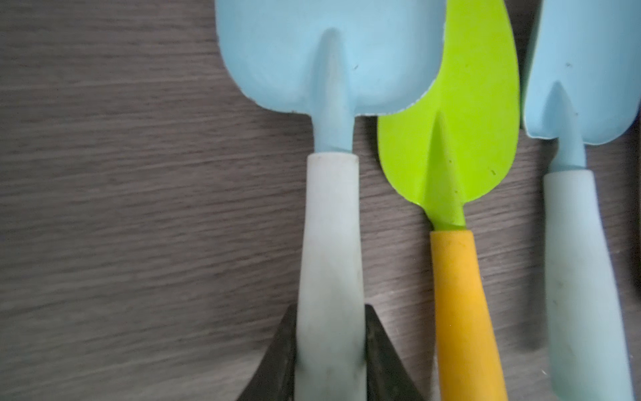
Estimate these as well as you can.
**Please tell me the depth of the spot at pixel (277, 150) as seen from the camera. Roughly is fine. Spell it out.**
Nine centimetres.

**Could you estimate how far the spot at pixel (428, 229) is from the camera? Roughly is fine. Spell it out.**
Eleven centimetres.

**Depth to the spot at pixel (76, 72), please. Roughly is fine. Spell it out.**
Eight centimetres.

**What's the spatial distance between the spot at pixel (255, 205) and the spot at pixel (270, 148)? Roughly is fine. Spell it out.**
Two centimetres.

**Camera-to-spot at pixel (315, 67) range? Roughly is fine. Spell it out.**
Eight centimetres.

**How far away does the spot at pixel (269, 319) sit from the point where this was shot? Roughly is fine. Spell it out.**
Nine centimetres.

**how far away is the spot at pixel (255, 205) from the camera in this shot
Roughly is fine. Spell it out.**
Nine centimetres.

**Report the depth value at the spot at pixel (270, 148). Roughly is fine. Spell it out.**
Nine centimetres.

